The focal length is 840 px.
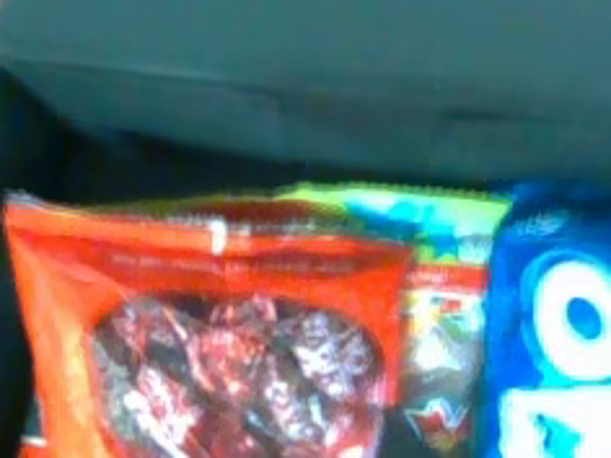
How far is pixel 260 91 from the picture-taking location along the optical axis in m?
0.21

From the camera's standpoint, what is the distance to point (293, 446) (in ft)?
0.73

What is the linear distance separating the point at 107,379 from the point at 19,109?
0.268 feet

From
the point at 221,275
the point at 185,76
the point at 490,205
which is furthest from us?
the point at 490,205

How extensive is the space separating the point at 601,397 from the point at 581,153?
6.1 centimetres

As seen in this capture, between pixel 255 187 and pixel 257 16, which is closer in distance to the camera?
pixel 257 16

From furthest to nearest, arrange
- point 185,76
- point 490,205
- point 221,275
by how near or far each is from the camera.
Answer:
point 490,205 > point 221,275 > point 185,76

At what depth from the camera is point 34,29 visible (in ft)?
0.69

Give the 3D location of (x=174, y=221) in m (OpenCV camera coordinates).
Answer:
(-0.037, -0.002, 0.234)

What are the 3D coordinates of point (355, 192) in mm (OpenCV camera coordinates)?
(14, -11, 257)

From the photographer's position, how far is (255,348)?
0.735 feet

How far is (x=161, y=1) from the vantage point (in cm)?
21.8

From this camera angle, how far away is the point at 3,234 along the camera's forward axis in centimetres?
23.1

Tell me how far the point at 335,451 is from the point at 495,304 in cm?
6.0

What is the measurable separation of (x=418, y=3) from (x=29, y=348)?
0.15 meters

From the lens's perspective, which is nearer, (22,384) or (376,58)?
(376,58)

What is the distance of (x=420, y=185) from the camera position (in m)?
0.26

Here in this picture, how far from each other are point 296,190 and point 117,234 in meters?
0.06

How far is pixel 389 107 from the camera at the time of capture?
0.21 metres

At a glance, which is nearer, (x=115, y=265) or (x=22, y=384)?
(x=115, y=265)

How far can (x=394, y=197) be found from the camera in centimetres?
25.6

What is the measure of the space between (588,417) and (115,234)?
12.7 centimetres

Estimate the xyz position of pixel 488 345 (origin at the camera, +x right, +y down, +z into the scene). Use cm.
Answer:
(4.8, 3.1, 24.6)
